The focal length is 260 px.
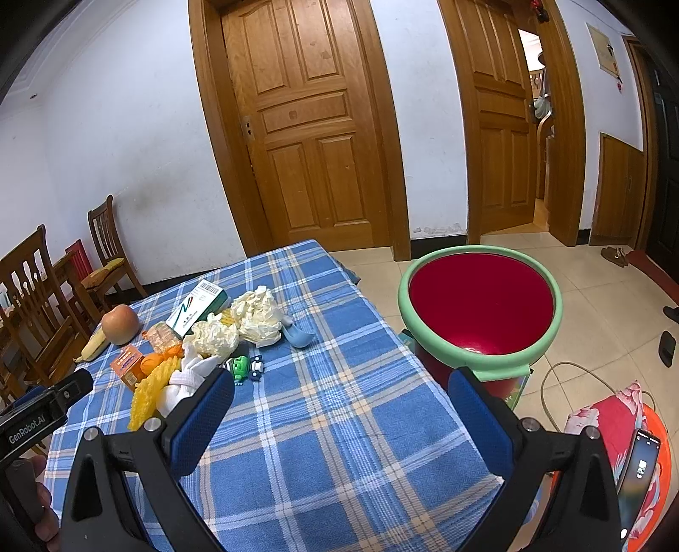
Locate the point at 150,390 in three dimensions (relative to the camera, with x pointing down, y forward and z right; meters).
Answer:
(0.083, 0.172, -0.165)

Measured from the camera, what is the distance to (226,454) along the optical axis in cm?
17.8

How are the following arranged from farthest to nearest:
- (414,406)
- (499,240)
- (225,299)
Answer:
1. (499,240)
2. (225,299)
3. (414,406)

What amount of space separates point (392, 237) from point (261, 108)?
111.4 centimetres

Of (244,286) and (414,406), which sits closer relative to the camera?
(414,406)

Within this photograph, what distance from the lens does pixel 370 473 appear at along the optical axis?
15.5 cm

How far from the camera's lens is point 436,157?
3.707ft

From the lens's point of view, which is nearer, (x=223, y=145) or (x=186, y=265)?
(x=223, y=145)

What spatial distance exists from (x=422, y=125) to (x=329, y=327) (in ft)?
4.002

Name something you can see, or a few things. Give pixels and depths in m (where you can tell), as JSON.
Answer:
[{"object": "tissue", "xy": [256, 316], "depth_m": 0.276}, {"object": "phone", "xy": [639, 463]}, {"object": "netting", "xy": [153, 392], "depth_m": 0.175}, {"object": "blue scoop", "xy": [299, 336], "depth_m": 0.275}]

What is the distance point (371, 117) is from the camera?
3.934ft

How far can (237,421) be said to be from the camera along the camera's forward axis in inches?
8.14

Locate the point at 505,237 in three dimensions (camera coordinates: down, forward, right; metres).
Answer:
(-0.398, 1.516, 1.148)

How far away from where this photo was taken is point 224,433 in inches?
7.73

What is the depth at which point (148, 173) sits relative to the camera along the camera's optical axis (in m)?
1.183

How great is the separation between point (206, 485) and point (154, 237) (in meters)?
1.835

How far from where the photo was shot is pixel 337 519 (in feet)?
0.419

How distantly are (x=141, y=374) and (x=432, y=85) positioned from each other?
1472 mm
